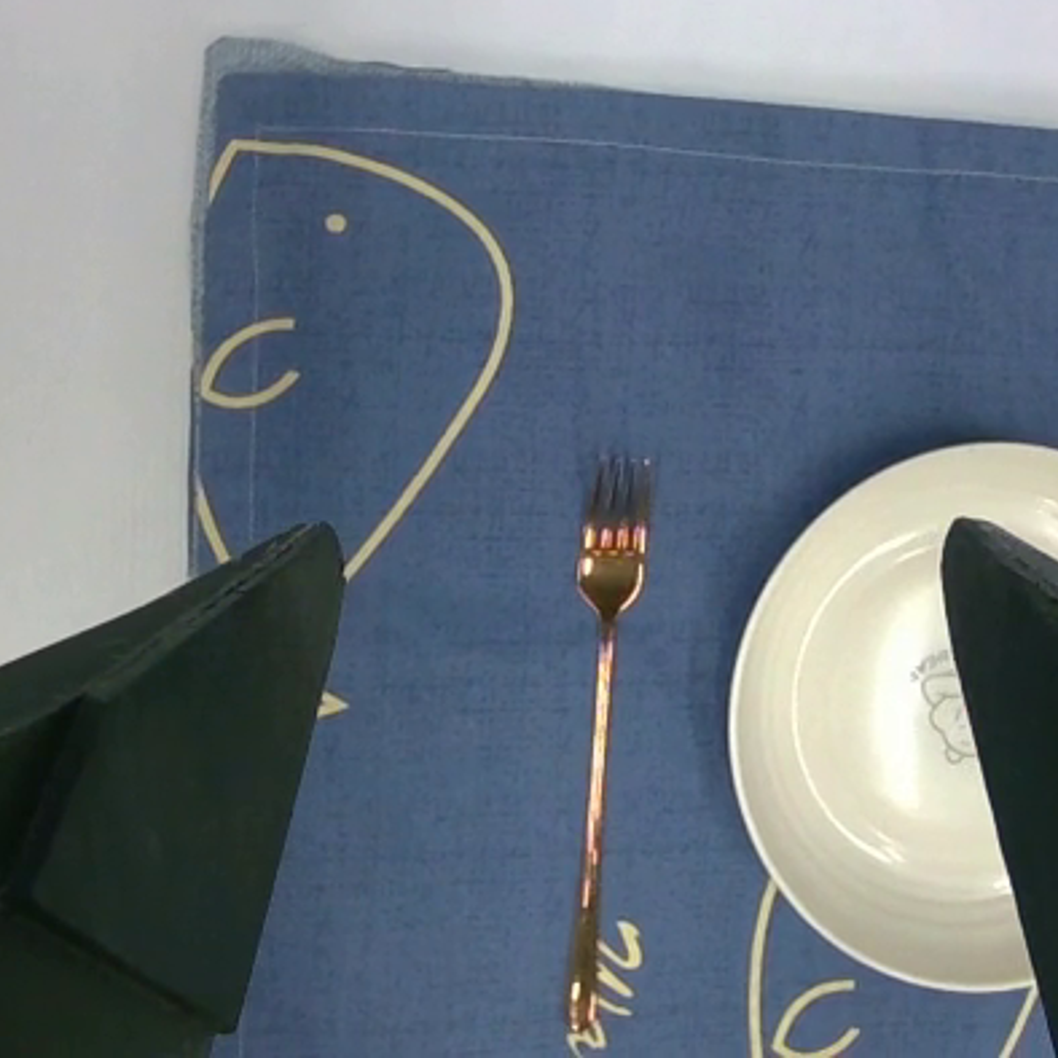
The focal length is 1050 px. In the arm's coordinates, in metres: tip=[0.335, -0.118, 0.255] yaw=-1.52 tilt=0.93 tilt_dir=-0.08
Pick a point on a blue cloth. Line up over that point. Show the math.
Blue cloth: pixel (782, 304)
Spot straight below the gripper: (540, 498)
Gap right in the picture ~ 0.090 m
Gap up in the picture ~ 0.071 m
Picture right, in the arm's axes = (cos(yaw), sin(yaw)) = (cos(-1.52), sin(-1.52)) = (0.051, -0.999)
Picture up, in the arm's axes = (-sin(yaw), cos(yaw)) = (0.999, 0.051)
Move = gap right * picture right + gap up * picture up = 0.090 * (0.051, -0.999) + 0.071 * (0.999, 0.051) = (0.076, -0.086) m
New position = tip + move = (0.335, -0.118) + (0.076, -0.086) = (0.411, -0.204) m
Distance to move = sqrt(0.076**2 + (-0.086)**2) = 0.115 m
Already lined up (within 0.02 m)? 0.115 >= 0.02, so no
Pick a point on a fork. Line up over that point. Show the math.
Fork: pixel (613, 522)
Spot straight below the gripper: (540, 498)
Gap right in the picture ~ 0.027 m
Gap up in the picture ~ -0.009 m
Picture right, in the arm's axes = (cos(yaw), sin(yaw)) = (cos(-1.52), sin(-1.52)) = (0.051, -0.999)
Picture up, in the arm's axes = (-sin(yaw), cos(yaw)) = (0.999, 0.051)
Move = gap right * picture right + gap up * picture up = 0.027 * (0.051, -0.999) + (-0.009) * (0.999, 0.051) = (-0.008, -0.027) m
New position = tip + move = (0.335, -0.118) + (-0.008, -0.027) = (0.327, -0.145) m
Distance to move = sqrt((-0.008)**2 + (-0.027)**2) = 0.028 m
Already lined up (within 0.02 m)? 0.028 >= 0.02, so no
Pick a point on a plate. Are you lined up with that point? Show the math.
Plate: pixel (852, 750)
Spot straight below the gripper: (540, 498)
Gap right in the picture ~ 0.115 m
Gap up in the picture ~ -0.095 m
Picture right, in the arm's axes = (cos(yaw), sin(yaw)) = (cos(-1.52), sin(-1.52)) = (0.051, -0.999)
Picture up, in the arm's axes = (-sin(yaw), cos(yaw)) = (0.999, 0.051)
Move = gap right * picture right + gap up * picture up = 0.115 * (0.051, -0.999) + (-0.095) * (0.999, 0.051) = (-0.089, -0.120) m
New position = tip + move = (0.335, -0.118) + (-0.089, -0.120) = (0.246, -0.238) m
Distance to move = sqrt((-0.089)**2 + (-0.120)**2) = 0.149 m
Lined up (within 0.02 m)? 0.149 >= 0.02, so no
